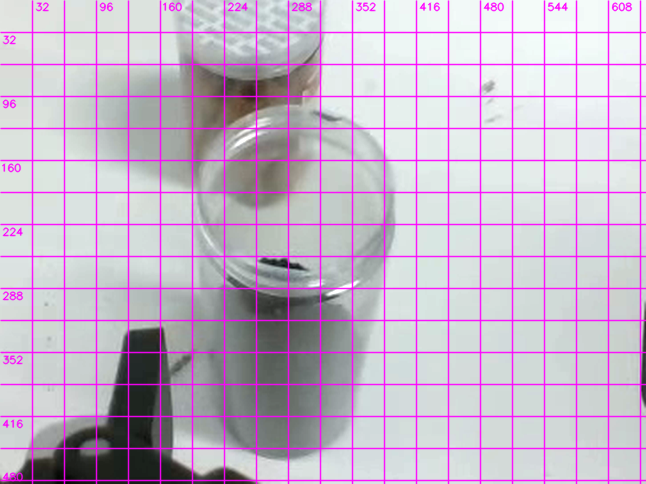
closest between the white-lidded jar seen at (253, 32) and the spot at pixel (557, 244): The white-lidded jar seen at (253, 32)
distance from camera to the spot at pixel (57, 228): 20.3 inches
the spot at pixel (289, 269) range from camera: 12.6 inches
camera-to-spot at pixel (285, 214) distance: 12.7 inches
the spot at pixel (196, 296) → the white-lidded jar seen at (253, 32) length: 5.3 inches
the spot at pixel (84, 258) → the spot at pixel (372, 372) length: 5.8 inches
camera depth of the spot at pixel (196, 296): 19.8 inches
